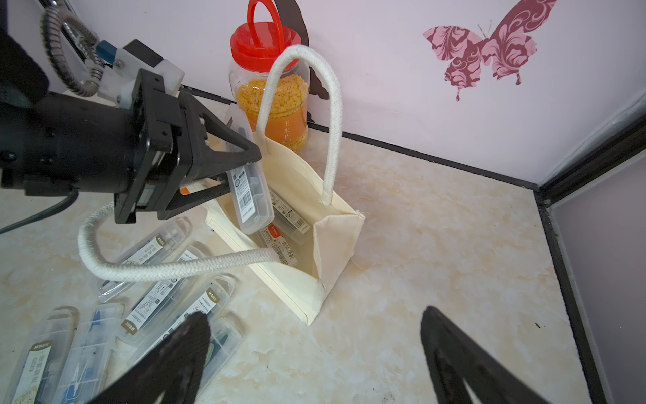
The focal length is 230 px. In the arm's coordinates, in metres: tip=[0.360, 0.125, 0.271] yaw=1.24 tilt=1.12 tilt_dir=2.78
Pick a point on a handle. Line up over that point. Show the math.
Handle: at (297, 51)
Going straight down, the gripper lands at: (305, 364)
Gap right in the picture ≈ -0.019 m
Gap up in the picture ≈ 0.197 m
Picture right, in the arm's axes = (cos(yaw), sin(yaw)) = (cos(1.24), sin(1.24)) = (0.325, 0.946)
Picture up, in the arm's axes = (-sin(yaw), cos(yaw)) = (-0.946, 0.325)
Move = gap right · picture right + gap up · picture up = -0.019 · (0.325, 0.946) + 0.197 · (-0.946, 0.325) = (-0.193, 0.046) m
New position = tip + move = (0.360, 0.125) + (-0.193, 0.046) = (0.167, 0.171) m
Distance to move = √((-0.193)² + 0.046²) = 0.198 m
Lined up to begin with (within 0.02 m)? 0.198 ≥ 0.02, so no
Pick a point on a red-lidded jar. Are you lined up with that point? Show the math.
Red-lidded jar: at (259, 39)
Going straight down, the gripper lands at: (305, 364)
Gap right in the picture ≈ -0.085 m
Gap up in the picture ≈ 0.356 m
Picture right, in the arm's axes = (cos(yaw), sin(yaw)) = (cos(1.24), sin(1.24)) = (0.325, 0.946)
Picture up, in the arm's axes = (-sin(yaw), cos(yaw)) = (-0.946, 0.325)
Move = gap right · picture right + gap up · picture up = -0.085 · (0.325, 0.946) + 0.356 · (-0.946, 0.325) = (-0.364, 0.035) m
New position = tip + move = (0.360, 0.125) + (-0.364, 0.035) = (-0.004, 0.160) m
Distance to move = √((-0.364)² + 0.035²) = 0.366 m
Lined up (within 0.02 m)? 0.366 ≥ 0.02, so no
